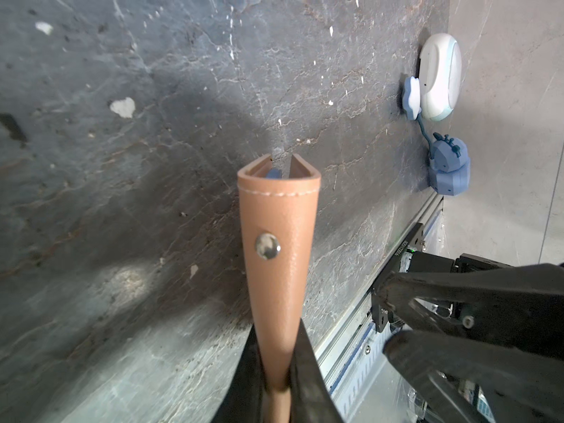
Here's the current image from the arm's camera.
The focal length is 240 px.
pixel (321,126) depth = 18 cm
pixel (89,59) depth = 8 cm
pixel (431,66) depth = 30 cm
pixel (384,163) depth = 28 cm
pixel (352,42) depth = 19 cm
